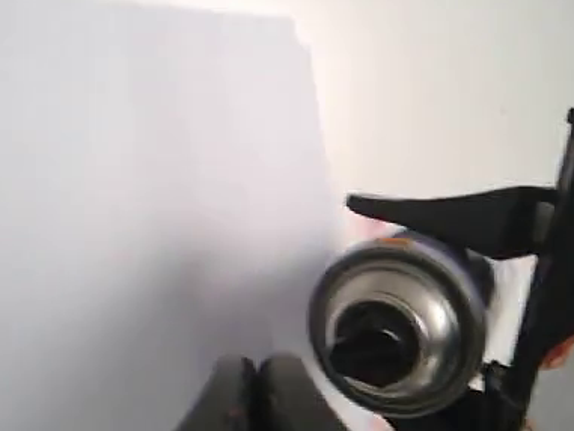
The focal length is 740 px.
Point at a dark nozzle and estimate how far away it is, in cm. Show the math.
Location: (375, 350)
Edges: (335, 334), (420, 355)
Apparent span = sqrt((420 - 335)^2 + (355 - 334)^2) = 88 px
True span ≈ 2.9 cm
Depth = focal length * true span / apparent span = 740 * 2.9 / 88 = 24.4 cm
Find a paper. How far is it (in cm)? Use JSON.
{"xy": [47, 205], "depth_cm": 26.0}
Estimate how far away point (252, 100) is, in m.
0.34
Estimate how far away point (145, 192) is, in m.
0.29
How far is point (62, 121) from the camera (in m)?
0.27
